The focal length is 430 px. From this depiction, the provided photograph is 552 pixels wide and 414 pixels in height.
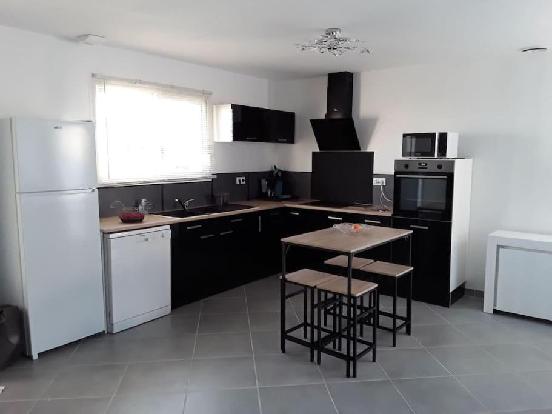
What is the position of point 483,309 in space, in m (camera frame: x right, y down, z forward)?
(2.05, 1.01, 4.25)

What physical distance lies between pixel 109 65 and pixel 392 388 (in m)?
3.67

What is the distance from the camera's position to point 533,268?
3.94 m

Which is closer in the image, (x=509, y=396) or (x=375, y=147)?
(x=509, y=396)

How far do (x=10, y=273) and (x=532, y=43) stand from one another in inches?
187

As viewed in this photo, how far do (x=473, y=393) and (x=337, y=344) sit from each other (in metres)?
1.07

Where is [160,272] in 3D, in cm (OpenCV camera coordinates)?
(-107, 60, 398)

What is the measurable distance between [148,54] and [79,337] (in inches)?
110

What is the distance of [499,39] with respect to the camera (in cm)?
369

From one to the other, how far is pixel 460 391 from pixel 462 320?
132 centimetres

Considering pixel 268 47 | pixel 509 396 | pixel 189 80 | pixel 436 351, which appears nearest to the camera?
pixel 509 396

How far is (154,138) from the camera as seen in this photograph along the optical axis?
454 centimetres

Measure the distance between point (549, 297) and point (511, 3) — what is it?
257cm

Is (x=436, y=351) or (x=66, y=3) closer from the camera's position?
(x=66, y=3)

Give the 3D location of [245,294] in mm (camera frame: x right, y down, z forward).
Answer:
(-333, 960, 4746)

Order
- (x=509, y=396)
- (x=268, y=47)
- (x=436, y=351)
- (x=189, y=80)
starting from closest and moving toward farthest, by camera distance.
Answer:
(x=509, y=396) → (x=436, y=351) → (x=268, y=47) → (x=189, y=80)

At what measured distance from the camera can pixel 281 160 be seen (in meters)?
6.14

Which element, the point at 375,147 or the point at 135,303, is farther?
the point at 375,147

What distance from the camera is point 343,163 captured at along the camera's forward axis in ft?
17.6

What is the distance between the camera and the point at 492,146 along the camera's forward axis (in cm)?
448

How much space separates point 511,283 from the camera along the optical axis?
4070 millimetres

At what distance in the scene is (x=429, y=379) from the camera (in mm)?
2959

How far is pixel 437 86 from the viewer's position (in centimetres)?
477
